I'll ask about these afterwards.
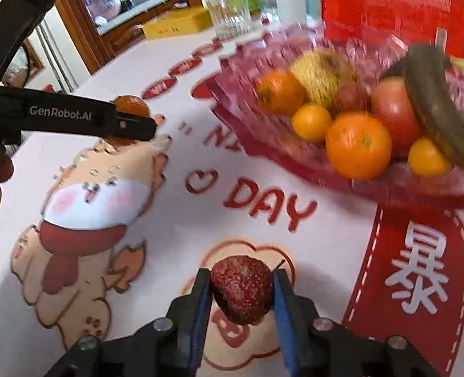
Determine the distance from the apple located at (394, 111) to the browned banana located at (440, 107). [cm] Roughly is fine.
Approximately 4 centimeters
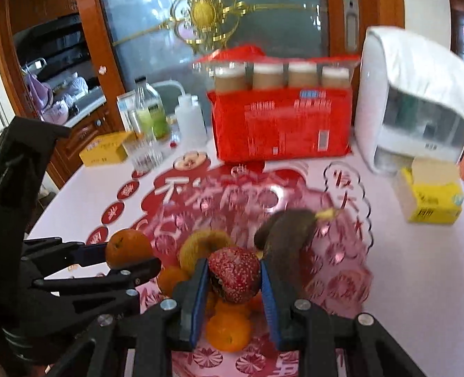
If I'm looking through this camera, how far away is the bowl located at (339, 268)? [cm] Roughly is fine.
Approximately 21 centimeters
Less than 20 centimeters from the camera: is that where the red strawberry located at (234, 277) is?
Yes
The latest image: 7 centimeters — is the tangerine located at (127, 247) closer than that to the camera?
No
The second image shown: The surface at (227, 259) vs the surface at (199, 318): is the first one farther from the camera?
Yes
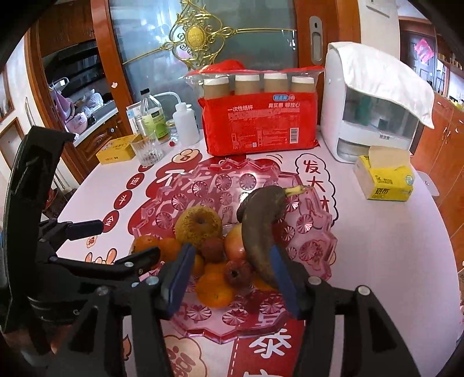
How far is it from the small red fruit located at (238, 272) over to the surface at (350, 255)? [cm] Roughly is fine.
Approximately 19 centimeters
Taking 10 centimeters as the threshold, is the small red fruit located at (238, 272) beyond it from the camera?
Yes
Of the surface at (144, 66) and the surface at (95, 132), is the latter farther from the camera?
Yes
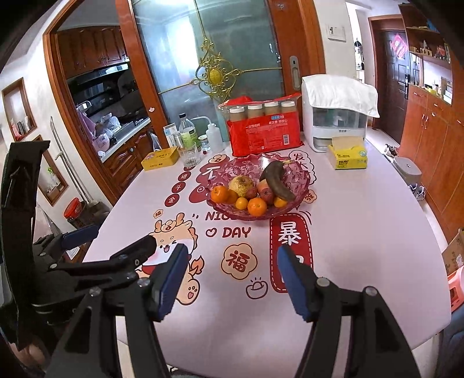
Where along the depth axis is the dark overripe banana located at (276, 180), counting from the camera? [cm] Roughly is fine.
Approximately 41 centimeters
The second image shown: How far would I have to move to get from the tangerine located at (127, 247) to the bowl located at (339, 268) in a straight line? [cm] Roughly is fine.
Approximately 22 centimeters
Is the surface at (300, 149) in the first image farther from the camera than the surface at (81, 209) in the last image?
No
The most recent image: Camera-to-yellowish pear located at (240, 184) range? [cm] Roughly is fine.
Approximately 46 centimeters
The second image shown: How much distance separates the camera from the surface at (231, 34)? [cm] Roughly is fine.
Approximately 43 centimeters
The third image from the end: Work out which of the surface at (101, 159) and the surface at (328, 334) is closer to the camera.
The surface at (328, 334)
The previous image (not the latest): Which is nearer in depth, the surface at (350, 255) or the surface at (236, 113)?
The surface at (350, 255)
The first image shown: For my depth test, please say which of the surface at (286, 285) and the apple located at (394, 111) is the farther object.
The apple located at (394, 111)
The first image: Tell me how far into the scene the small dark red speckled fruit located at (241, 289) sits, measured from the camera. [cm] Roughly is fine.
Approximately 10 centimeters
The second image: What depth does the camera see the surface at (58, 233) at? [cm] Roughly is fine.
Approximately 37 centimeters
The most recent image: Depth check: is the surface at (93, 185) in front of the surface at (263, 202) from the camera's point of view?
No
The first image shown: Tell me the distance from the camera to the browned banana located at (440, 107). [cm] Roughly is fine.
Approximately 12 centimeters
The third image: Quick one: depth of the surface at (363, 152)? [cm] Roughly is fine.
Approximately 33 centimeters
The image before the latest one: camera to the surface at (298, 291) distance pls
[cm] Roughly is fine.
Approximately 7 centimeters
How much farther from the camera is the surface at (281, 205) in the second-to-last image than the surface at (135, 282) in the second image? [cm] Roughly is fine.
10 centimeters
